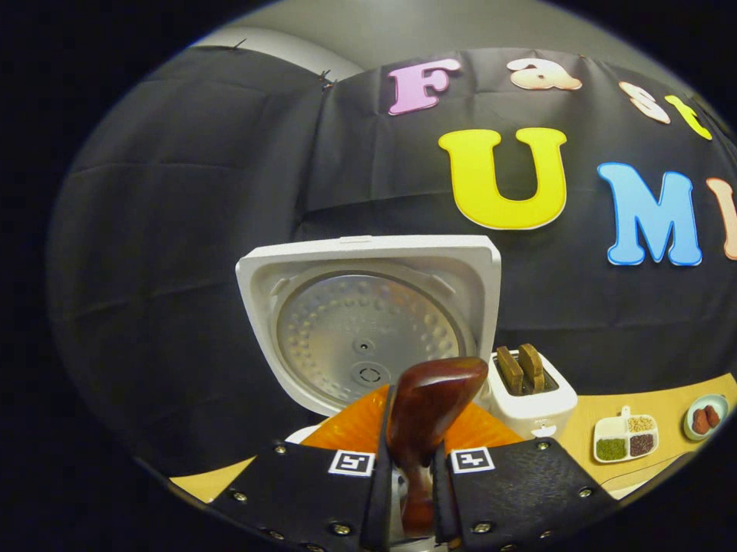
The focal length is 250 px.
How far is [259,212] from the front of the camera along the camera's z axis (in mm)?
815

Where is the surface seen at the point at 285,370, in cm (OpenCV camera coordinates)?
(-9.3, 11.4, 24.1)

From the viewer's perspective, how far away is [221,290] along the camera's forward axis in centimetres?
85.1

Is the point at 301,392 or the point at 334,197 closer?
the point at 301,392

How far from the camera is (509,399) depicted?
0.249 m

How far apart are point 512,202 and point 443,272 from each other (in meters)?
0.459

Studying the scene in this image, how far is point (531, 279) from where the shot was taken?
1.593ft

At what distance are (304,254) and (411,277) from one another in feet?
0.277

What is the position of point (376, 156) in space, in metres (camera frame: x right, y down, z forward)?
(0.011, -0.420, 0.690)

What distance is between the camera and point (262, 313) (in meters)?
0.221

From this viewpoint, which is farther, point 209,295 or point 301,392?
point 209,295

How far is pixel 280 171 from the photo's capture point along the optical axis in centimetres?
78.3

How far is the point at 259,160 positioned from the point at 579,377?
132.7 centimetres

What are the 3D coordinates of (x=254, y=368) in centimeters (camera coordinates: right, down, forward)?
(-45.3, 39.1, 81.9)

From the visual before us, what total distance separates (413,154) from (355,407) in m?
0.706

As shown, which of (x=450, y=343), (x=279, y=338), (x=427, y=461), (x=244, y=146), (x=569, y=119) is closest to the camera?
(x=427, y=461)

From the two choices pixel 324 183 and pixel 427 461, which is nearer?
pixel 427 461

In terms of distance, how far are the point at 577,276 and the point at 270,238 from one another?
3.029 ft

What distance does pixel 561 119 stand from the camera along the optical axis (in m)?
0.379

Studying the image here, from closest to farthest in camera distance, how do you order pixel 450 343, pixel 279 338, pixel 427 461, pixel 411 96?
pixel 427 461, pixel 450 343, pixel 279 338, pixel 411 96

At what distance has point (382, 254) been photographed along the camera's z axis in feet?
0.576

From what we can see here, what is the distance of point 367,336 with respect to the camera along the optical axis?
0.215 meters

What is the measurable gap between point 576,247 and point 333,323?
0.560 m
